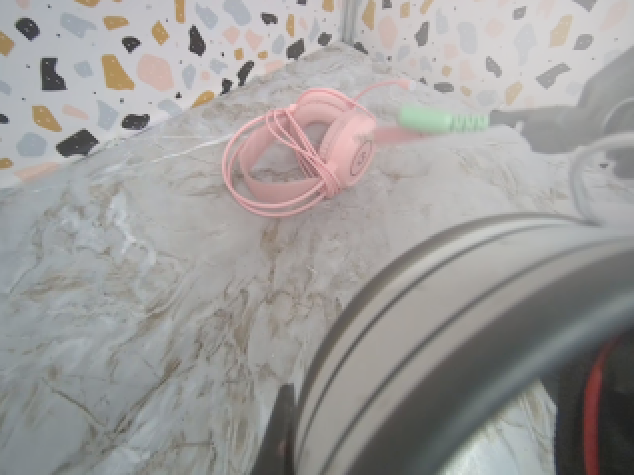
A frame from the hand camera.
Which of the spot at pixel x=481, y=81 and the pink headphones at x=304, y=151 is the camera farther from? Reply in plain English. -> Of the spot at pixel x=481, y=81 and the pink headphones at x=304, y=151, the more remote from the camera is the spot at pixel x=481, y=81.
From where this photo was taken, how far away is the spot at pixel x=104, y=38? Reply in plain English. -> In camera coordinates, the spot at pixel x=104, y=38 has a depth of 406 mm.
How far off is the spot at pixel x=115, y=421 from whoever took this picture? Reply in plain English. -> Along the camera's viewing axis, the spot at pixel x=115, y=421 is 246 mm out.
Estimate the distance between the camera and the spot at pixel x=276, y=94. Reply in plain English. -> From where the picture was taken, the spot at pixel x=276, y=94 is about 563 mm away.
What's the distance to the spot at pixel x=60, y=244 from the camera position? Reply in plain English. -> Measured from the camera, the spot at pixel x=60, y=244 is 346 mm away.
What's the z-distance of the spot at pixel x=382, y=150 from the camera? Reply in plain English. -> In this image, the depth of the spot at pixel x=382, y=150 is roughly 484 mm.
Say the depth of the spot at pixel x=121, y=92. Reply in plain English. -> Seen from the camera, the spot at pixel x=121, y=92 lies at a depth of 457 mm.
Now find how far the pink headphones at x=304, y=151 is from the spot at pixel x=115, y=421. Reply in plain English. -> Straight-line distance, the spot at pixel x=115, y=421 to the pink headphones at x=304, y=151: 348 mm.
